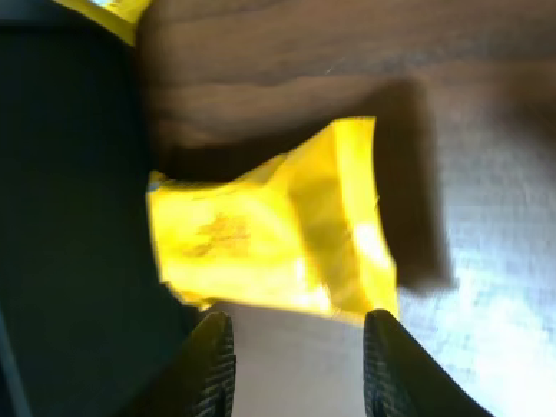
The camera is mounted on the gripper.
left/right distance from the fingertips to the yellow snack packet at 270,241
0.7 cm to the left
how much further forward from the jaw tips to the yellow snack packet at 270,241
4.7 cm
